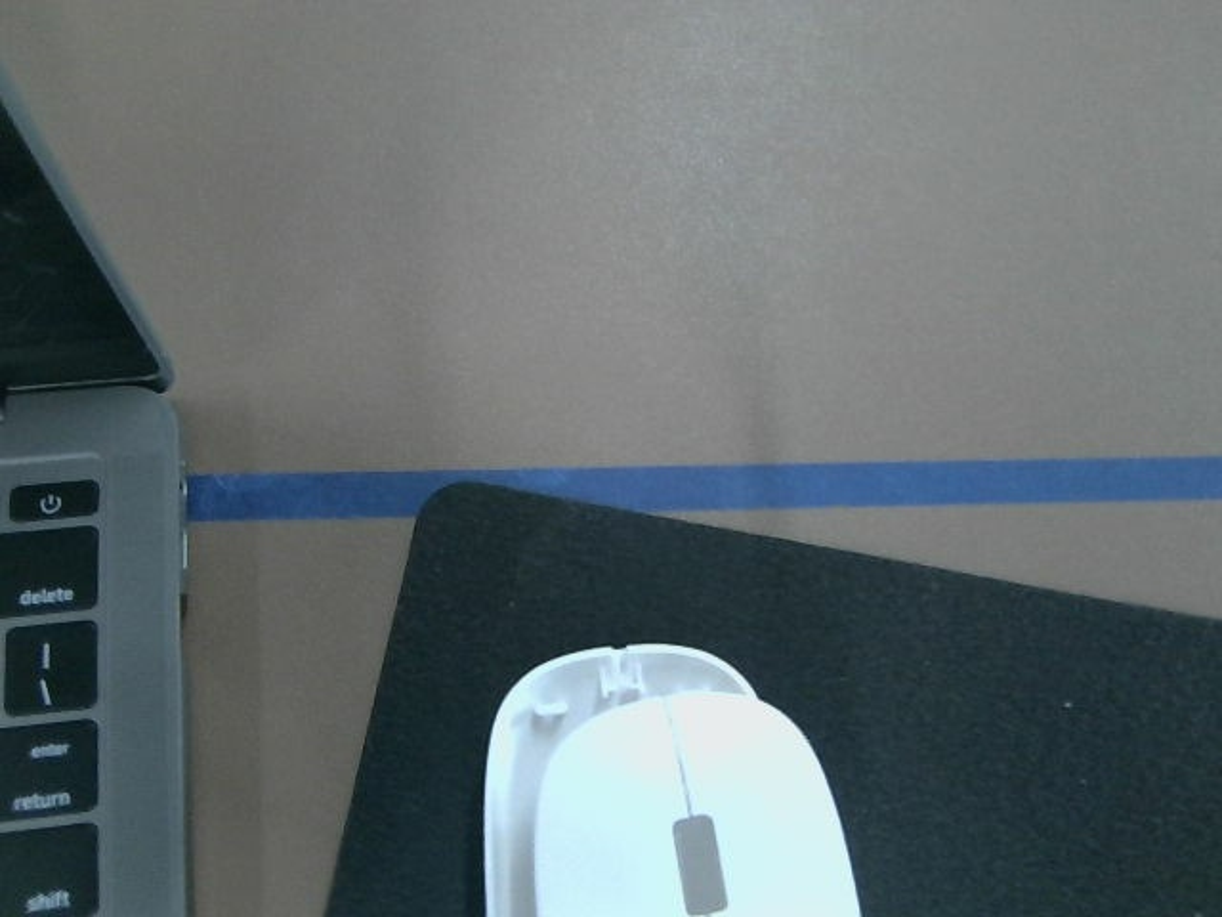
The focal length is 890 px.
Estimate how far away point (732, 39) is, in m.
0.221
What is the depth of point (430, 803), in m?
0.178
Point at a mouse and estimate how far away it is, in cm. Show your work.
Location: (684, 803)
Endpoints: (537, 804), (833, 804)
Span in the image = 833 - 537 = 296 px
Real span ≈ 5.2 cm
Depth = focal length * real span / span in the image = 890 * 5.2 / 296 = 15.6 cm
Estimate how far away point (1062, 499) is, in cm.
20.3
